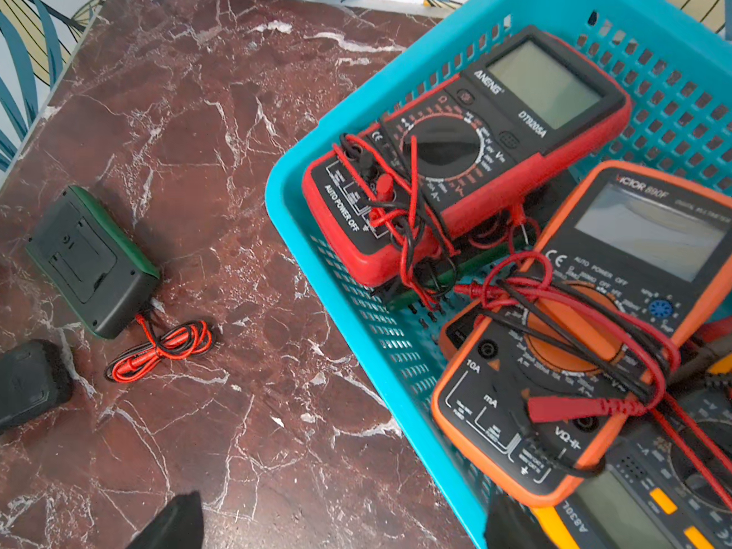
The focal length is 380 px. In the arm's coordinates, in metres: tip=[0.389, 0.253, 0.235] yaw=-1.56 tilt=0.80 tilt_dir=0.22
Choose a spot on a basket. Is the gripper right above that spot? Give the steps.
Basket: pixel (390, 85)
Where the gripper would land: (397, 458)
Error right in the picture ≈ 0.012 m
Error up in the picture ≈ 0.231 m
Picture right, in the arm's axes = (cos(yaw), sin(yaw)) = (cos(-1.56), sin(-1.56)) = (0.011, -1.000)
Picture up, in the arm's axes = (-sin(yaw), cos(yaw)) = (1.000, 0.011)
Move = error right * picture right + error up * picture up = 0.012 * (0.011, -1.000) + 0.231 * (1.000, 0.011) = (0.231, -0.009) m
Target = tip + move = (0.389, 0.253) + (0.231, -0.009) = (0.620, 0.244) m
Distance to move = sqrt(0.231^2 + (-0.009)^2) = 0.231 m
Lined up (within 0.02 m)? 0.231 >= 0.02, so no
